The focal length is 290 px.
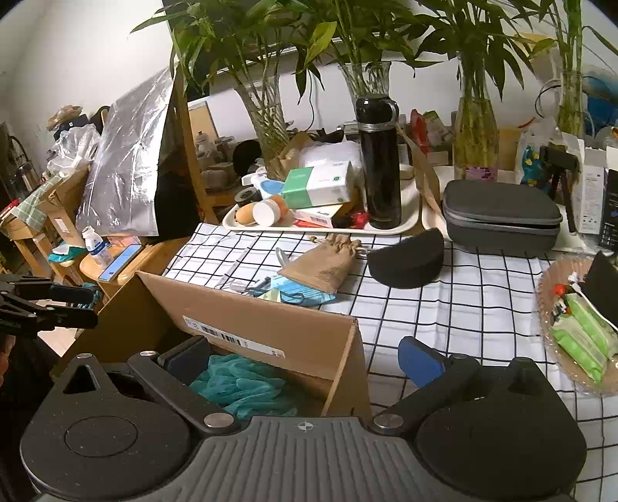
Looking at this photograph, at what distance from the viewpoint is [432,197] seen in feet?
1.546

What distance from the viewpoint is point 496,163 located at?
0.496 m

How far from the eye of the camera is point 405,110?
926 mm

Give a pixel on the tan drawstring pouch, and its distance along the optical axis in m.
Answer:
[324, 266], 0.444 m

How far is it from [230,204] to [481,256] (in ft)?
2.941

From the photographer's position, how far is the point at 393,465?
42mm

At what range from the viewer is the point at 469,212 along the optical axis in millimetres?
384

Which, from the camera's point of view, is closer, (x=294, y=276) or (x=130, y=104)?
(x=294, y=276)

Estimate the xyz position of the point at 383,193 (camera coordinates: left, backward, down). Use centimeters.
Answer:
(-13.7, -48.9, -13.2)

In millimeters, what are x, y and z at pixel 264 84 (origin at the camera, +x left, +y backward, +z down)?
(95, -564, -422)

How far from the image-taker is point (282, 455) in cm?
4.6

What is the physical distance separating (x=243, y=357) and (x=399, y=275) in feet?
0.811

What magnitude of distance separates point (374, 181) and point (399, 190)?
0.050 meters

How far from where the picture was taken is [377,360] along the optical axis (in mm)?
339

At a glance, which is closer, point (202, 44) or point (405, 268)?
point (405, 268)

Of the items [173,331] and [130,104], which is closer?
[173,331]

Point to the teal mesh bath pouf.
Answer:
(239, 386)

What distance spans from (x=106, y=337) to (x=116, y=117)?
98.2 cm

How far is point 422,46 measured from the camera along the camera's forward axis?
0.364 m
